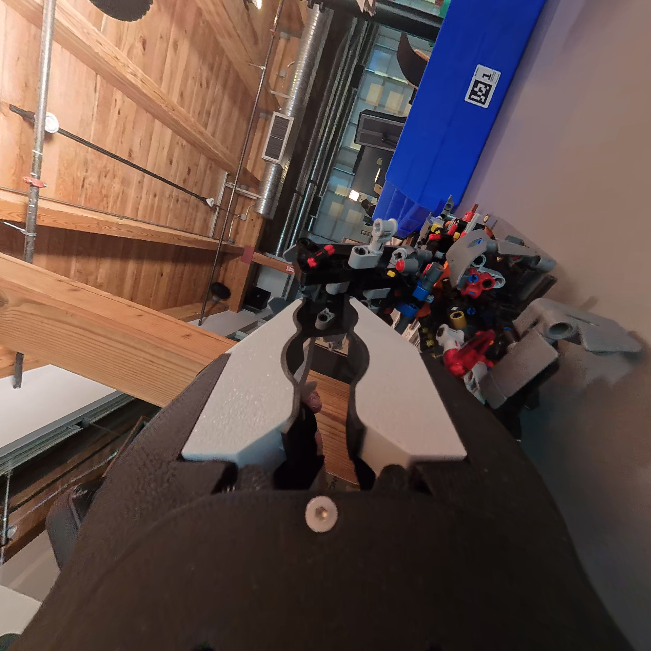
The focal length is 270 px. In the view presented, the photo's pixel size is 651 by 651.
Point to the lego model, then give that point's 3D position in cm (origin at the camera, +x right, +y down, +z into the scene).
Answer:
(458, 292), at (7.4, -1.8, 15.3)

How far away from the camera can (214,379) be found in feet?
0.271

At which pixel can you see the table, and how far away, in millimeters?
[598, 211], 129 millimeters

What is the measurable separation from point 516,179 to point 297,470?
0.951ft

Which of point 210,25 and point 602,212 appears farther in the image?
point 210,25

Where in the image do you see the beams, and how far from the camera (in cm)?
(105, 334), 66.4 cm

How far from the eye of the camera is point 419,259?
0.164 m

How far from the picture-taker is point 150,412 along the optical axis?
3.057m

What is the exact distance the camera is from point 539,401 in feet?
0.379

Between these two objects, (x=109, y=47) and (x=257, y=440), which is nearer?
(x=257, y=440)

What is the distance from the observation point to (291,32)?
457.6cm

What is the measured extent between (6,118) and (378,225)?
3131 mm

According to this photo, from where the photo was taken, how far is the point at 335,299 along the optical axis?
0.145m

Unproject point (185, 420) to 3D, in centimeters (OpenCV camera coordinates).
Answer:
(-3.6, 2.4, 7.0)

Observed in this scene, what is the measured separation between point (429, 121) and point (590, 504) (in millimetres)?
397

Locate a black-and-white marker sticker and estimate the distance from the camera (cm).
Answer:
[482, 86], 33.1 cm

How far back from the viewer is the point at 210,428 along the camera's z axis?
0.068 m

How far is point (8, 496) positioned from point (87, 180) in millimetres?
2806

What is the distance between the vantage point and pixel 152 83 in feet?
7.789

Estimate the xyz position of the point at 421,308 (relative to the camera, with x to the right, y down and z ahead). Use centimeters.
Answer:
(5.7, -1.0, 16.2)
